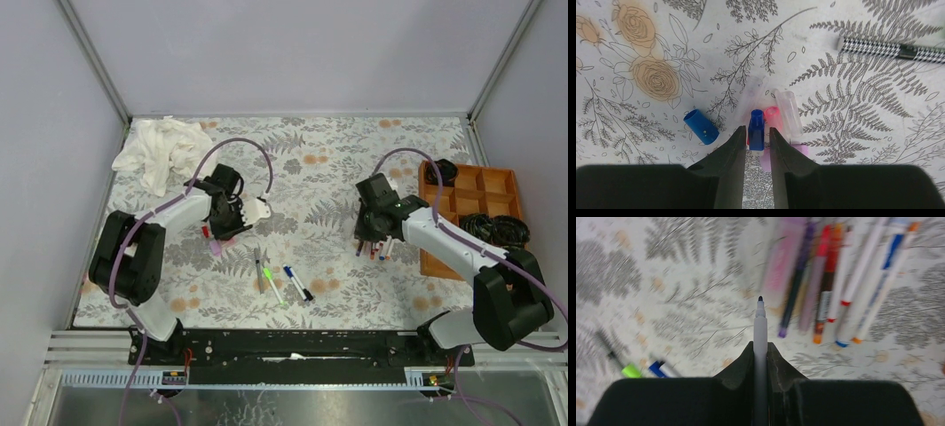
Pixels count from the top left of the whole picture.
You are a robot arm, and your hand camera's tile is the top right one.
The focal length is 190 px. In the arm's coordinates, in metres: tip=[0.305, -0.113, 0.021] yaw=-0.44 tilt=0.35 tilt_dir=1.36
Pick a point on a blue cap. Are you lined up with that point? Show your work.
Blue cap: pixel (756, 124)
Spot straight below the gripper: (758, 130)
Offset right in the picture: about -0.001 m
Offset up in the picture: about 0.007 m
Picture right, in the arm's axes = (cos(yaw), sin(yaw)) = (cos(-0.44), sin(-0.44)) = (0.905, -0.426)
Picture up, in the arm's axes = (-sin(yaw), cos(yaw)) = (0.426, 0.905)
Move = offset right * picture right + offset up * picture up = -0.001 * (0.905, -0.426) + 0.007 * (0.426, 0.905) = (0.002, 0.007) m
Goal = tip + move = (0.305, -0.113) + (0.002, 0.007) = (0.307, -0.106) m
Length of the move = sqrt(0.002^2 + 0.007^2) = 0.007 m
Lined up (within 0.02 m)? 0.007 < 0.02, so yes
